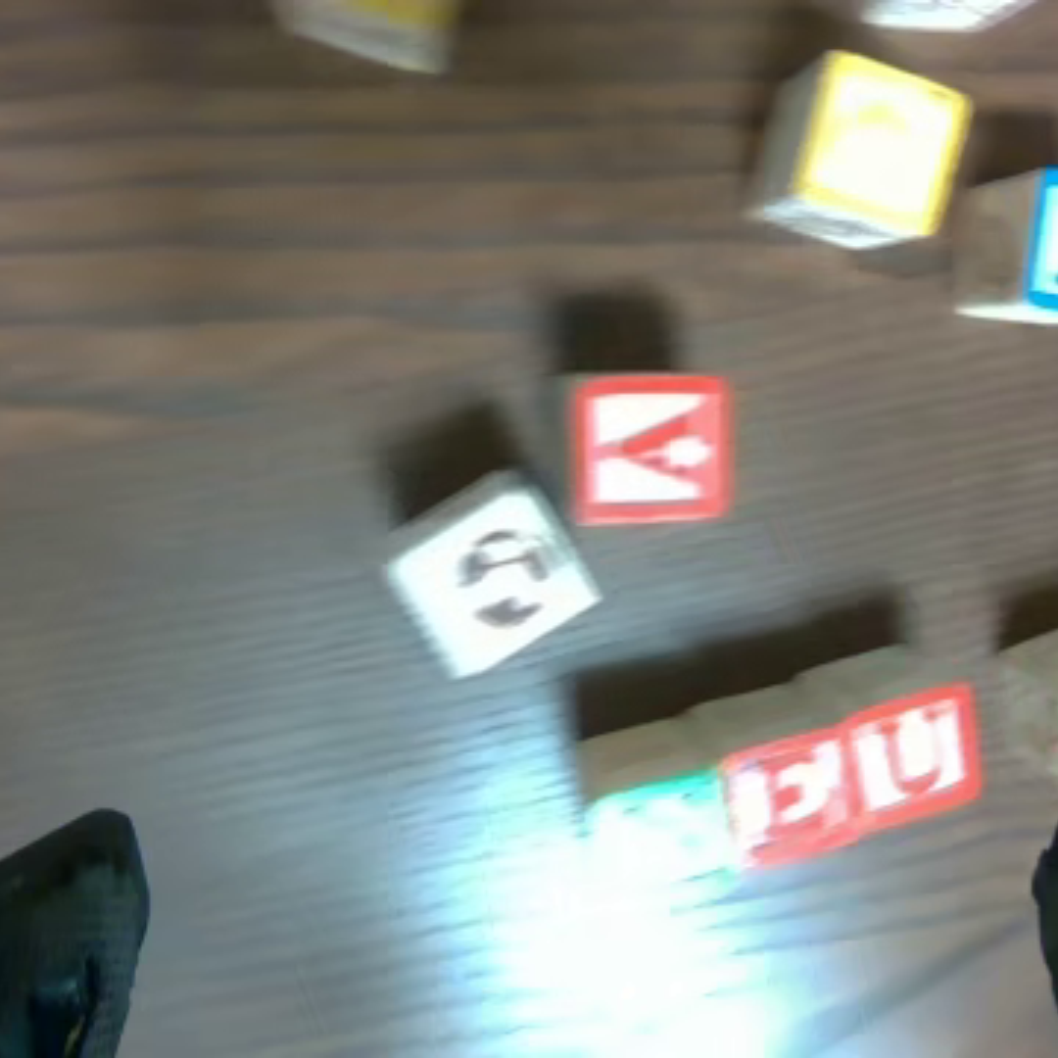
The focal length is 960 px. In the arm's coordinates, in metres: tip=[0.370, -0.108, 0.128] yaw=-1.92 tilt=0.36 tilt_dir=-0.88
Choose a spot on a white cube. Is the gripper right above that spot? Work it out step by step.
White cube: at (489, 574)
Spot straight below the gripper: (480, 617)
Gap right in the picture ≈ 0.001 m
Gap up in the picture ≈ 0.009 m
Picture right, in the arm's axes = (cos(yaw), sin(yaw)) = (cos(-1.92), sin(-1.92)) = (-0.342, -0.940)
Picture up, in the arm's axes = (-sin(yaw), cos(yaw)) = (0.940, -0.342)
Move = gap right * picture right + gap up * picture up = 0.001 * (-0.342, -0.940) + 0.009 * (0.940, -0.342) = (0.008, -0.004) m
Target = tip + move = (0.370, -0.108) + (0.008, -0.004) = (0.378, -0.112) m
Length of the move = sqrt(0.008^2 + (-0.004)^2) = 0.009 m
Lined up (within 0.02 m)? 0.009 < 0.02, so yes
